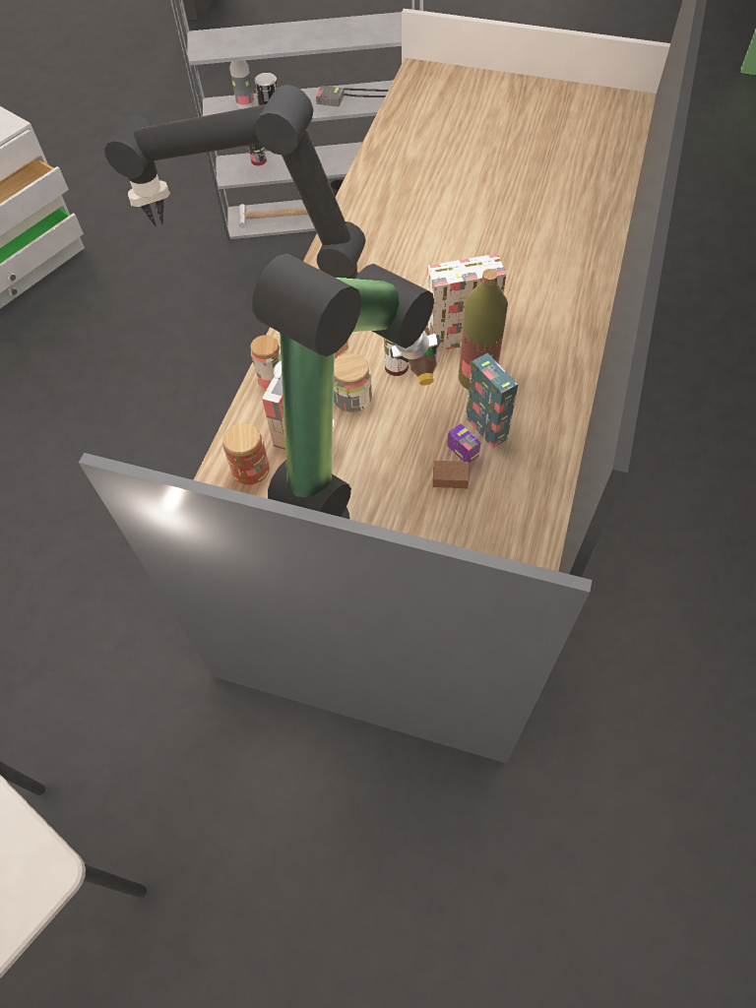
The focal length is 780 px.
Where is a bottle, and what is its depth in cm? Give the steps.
Position in the image: (482, 324)
Edges: (462, 327), (503, 331)
Span in the image = sqrt((503 - 462)**2 + (331 - 327)**2) = 41 px
Real span ~ 8.4 cm
Depth = focal length * real span / span in the image = 780 * 8.4 / 41 = 159.8 cm
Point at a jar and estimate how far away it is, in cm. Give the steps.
Position in the image: (246, 454)
Edges: (236, 425), (256, 483)
Span in the image = sqrt((256 - 236)**2 + (483 - 425)**2) = 61 px
Real span ~ 13.2 cm
Depth = focal length * real span / span in the image = 780 * 13.2 / 61 = 168.8 cm
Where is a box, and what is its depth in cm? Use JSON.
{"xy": [490, 400], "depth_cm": 160.8}
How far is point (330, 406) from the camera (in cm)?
129.3
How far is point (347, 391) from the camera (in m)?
1.705
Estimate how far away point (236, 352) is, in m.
2.770
